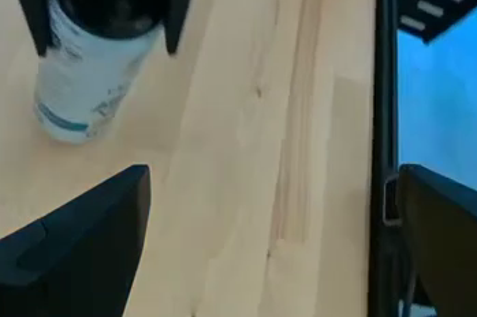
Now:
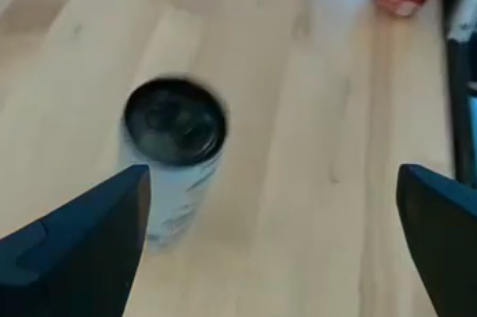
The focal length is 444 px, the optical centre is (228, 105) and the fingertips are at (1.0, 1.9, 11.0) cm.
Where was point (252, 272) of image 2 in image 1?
[174, 170]
